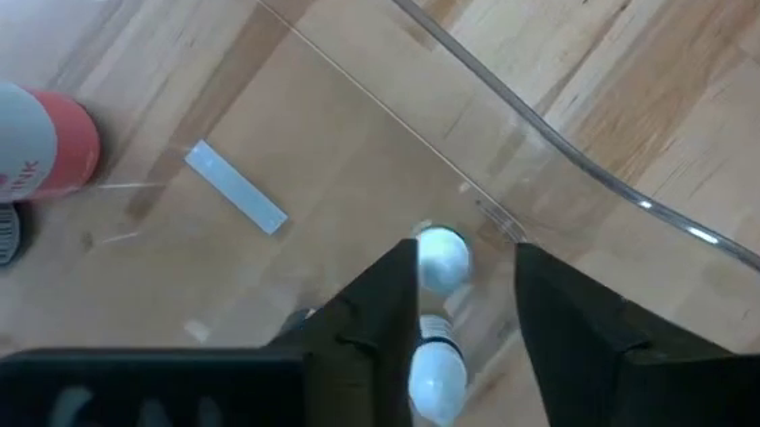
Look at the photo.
How far to the side of the end effector does the small bottle at pixel (439, 372) lie?
=> 0.9 cm left, approximately.
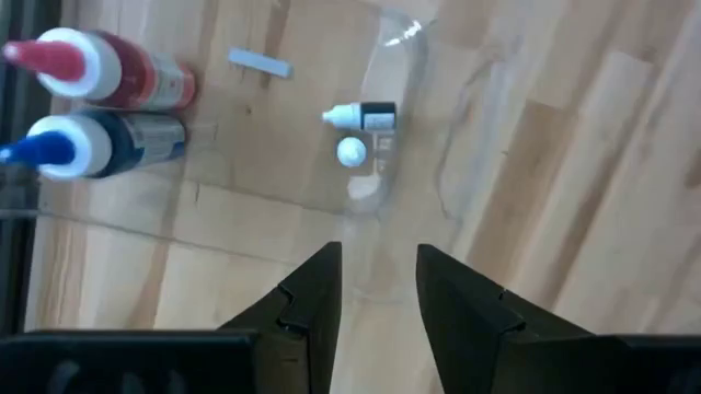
How far to the side of the end effector does the red-capped bottle at pixel (91, 66) lie?
=> 12.1 cm left, approximately.
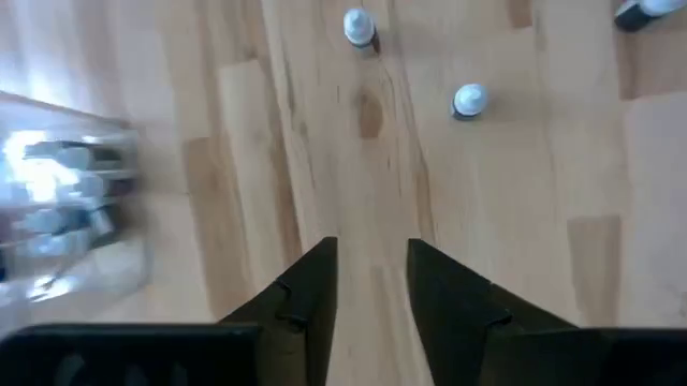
How far to the side of the end effector does the tiny white-capped bottle at pixel (470, 98) lie?
=> 5.8 cm right, approximately.
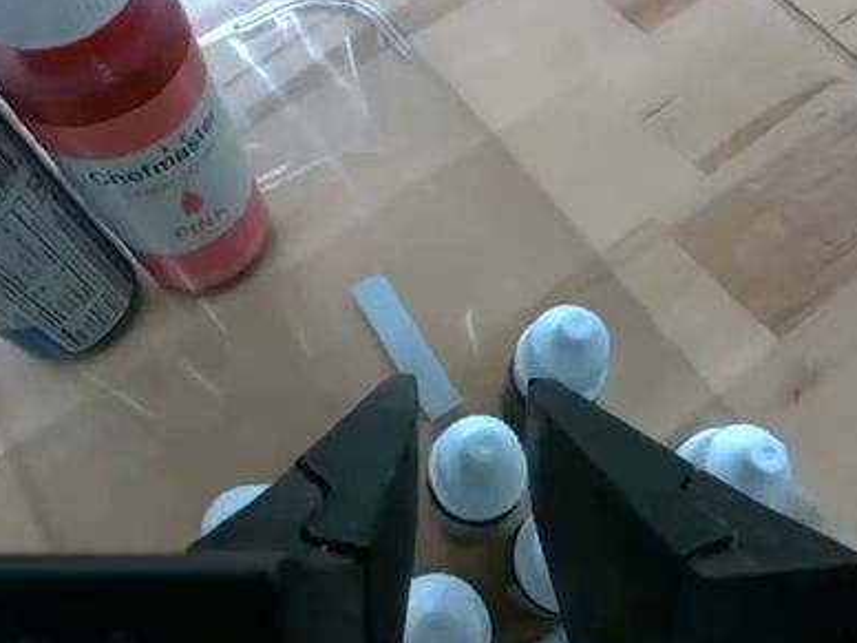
How far to the side of the end effector does the tiny white-capped bottle at pixel (533, 593) lie?
=> 1.2 cm right, approximately.
